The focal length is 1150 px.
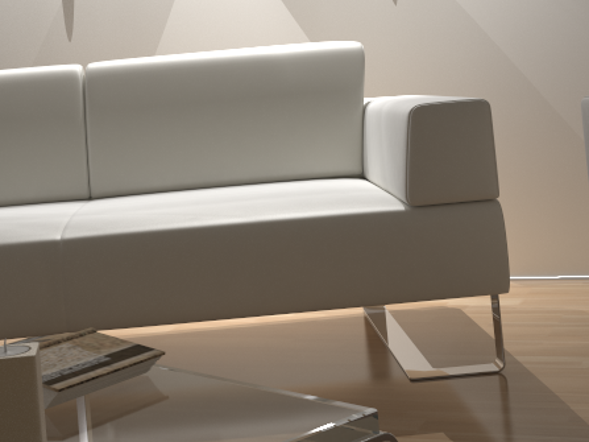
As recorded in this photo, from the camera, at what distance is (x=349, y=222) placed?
7.66 feet

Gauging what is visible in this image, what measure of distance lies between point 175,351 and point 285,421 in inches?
61.9

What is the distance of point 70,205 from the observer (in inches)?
108

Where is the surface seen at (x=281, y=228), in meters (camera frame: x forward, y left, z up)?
(2.33, 0.03, -0.01)

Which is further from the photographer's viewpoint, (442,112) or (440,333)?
(440,333)

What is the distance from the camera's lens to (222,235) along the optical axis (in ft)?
7.61

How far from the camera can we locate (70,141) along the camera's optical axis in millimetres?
2888

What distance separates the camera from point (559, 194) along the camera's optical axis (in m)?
3.46

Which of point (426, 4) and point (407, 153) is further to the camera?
point (426, 4)

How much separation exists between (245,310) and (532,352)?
0.72 metres

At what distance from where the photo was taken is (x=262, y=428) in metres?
1.40

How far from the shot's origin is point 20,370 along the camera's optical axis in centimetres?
123

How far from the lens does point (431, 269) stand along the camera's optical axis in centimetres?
235

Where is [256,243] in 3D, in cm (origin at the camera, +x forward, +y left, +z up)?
(232, 8, -4)

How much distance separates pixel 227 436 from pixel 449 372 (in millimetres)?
1237

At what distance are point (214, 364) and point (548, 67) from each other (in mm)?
1365

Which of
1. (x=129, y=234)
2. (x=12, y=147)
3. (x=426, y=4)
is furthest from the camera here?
(x=426, y=4)

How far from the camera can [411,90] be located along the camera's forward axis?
140 inches

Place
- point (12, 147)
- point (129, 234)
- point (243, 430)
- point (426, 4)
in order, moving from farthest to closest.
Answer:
1. point (426, 4)
2. point (12, 147)
3. point (129, 234)
4. point (243, 430)

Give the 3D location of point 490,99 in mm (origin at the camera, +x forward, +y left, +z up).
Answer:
(3487, -588, 365)

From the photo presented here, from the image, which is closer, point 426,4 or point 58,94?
point 58,94

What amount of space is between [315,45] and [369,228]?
2.64 feet

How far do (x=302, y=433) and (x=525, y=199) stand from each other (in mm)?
2253
